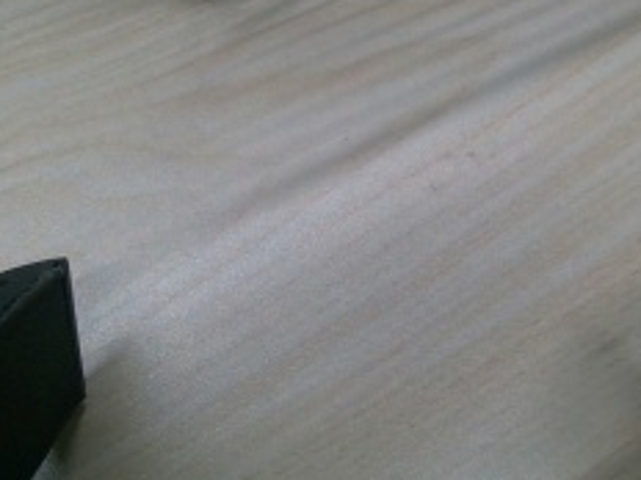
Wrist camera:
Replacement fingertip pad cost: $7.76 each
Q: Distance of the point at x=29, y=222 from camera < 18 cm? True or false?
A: True
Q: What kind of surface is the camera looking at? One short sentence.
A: It's a pale surface with a wood-grain pattern.
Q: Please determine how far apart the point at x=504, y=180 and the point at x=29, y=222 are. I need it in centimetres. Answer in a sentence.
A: The Euclidean distance from the point at x=504, y=180 to the point at x=29, y=222 measures 9.3 cm.
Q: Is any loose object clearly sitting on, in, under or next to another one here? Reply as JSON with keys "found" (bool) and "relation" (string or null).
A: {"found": false, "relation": null}
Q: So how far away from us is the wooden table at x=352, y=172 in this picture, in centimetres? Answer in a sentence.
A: The wooden table at x=352, y=172 has a depth from the camera of 12.0 cm.
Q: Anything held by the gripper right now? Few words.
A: Nothing visible in its grip
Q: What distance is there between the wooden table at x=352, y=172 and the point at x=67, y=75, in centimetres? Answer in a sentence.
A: A straight line from the wooden table at x=352, y=172 to the point at x=67, y=75 would be 6.7 cm long.
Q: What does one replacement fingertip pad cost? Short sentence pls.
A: One replacement fingertip pad costs $7.76.
